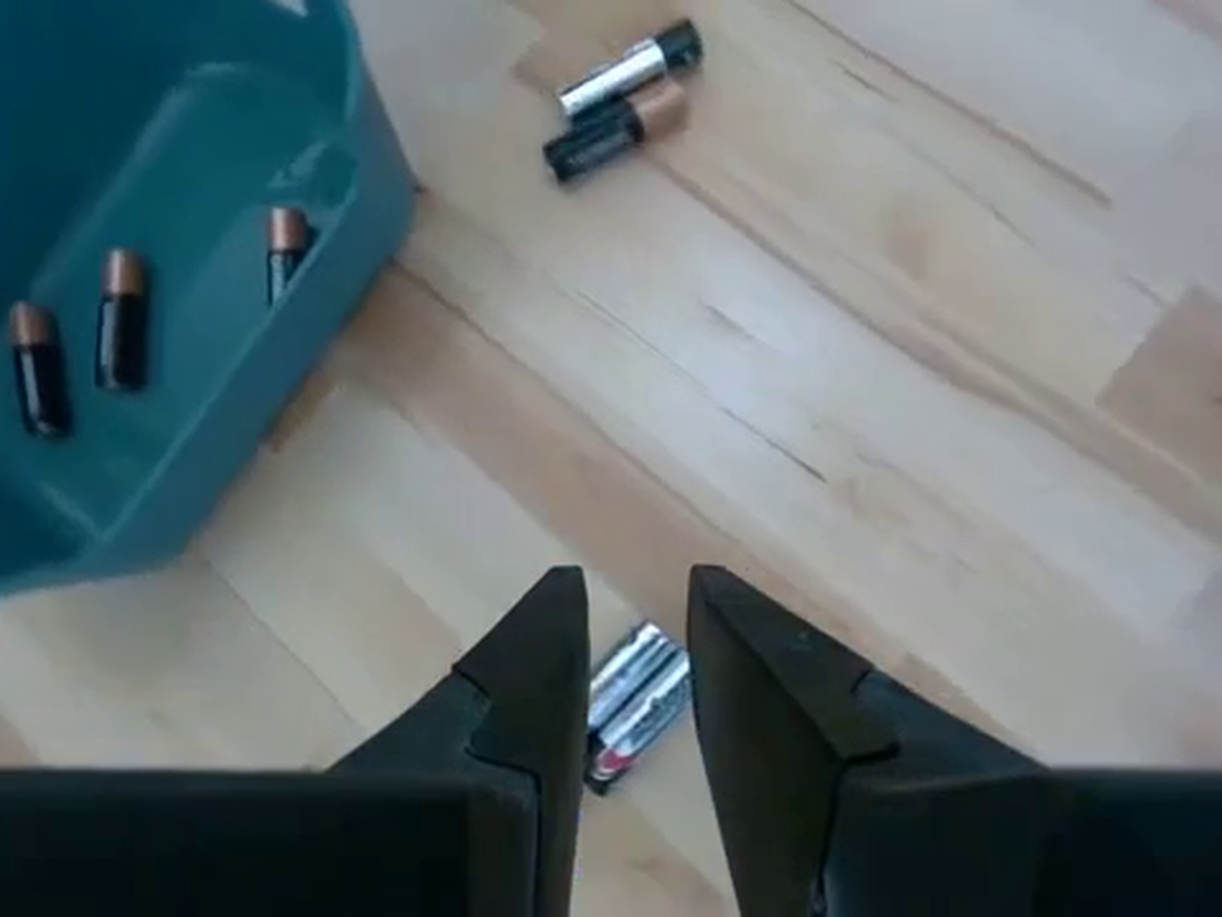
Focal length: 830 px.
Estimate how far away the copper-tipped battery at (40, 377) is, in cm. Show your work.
Real span ~ 5.1 cm
Edge pixels: (32, 303), (47, 437)
Span in pixels = sqrt((47 - 32)**2 + (437 - 303)**2) = 135 px
Distance = focal length * real span / span in pixels = 830 * 5.1 / 135 = 31.4 cm
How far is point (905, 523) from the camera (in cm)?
24.0
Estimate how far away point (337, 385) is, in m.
0.29
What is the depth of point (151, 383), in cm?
30.2
